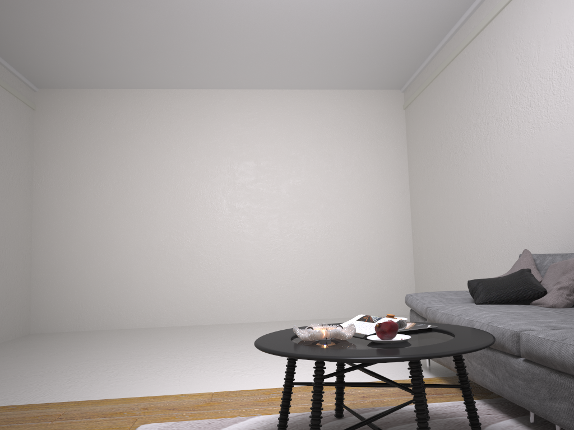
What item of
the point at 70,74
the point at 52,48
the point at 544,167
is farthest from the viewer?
the point at 70,74

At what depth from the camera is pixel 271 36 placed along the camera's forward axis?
17.6 ft

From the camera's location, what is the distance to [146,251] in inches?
259

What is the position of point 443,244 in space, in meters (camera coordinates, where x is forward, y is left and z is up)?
(5.88, -1.61, -0.34)

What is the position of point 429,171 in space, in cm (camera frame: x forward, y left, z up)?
(625, -155, 55)

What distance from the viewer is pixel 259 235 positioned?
6757mm

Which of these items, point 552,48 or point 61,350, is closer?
point 552,48

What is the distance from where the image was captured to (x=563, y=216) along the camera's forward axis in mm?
3610

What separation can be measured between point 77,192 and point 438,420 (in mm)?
5756

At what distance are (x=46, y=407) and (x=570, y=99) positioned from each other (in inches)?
152

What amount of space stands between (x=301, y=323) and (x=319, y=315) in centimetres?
53

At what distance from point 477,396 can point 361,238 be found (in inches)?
170

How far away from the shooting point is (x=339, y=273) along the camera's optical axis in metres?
6.83

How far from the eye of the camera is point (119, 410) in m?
2.65

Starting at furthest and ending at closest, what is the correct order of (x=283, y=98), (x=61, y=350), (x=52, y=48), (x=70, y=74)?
1. (x=283, y=98)
2. (x=70, y=74)
3. (x=52, y=48)
4. (x=61, y=350)

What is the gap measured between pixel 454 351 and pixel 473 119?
386 cm

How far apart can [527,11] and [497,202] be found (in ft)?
5.33

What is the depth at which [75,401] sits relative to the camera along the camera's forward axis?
2914 millimetres

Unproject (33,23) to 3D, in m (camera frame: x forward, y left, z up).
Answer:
(4.89, 2.70, 1.90)

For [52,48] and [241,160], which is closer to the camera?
[52,48]

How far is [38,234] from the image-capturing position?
6.44 meters

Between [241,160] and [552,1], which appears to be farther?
[241,160]

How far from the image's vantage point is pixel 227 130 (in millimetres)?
6854
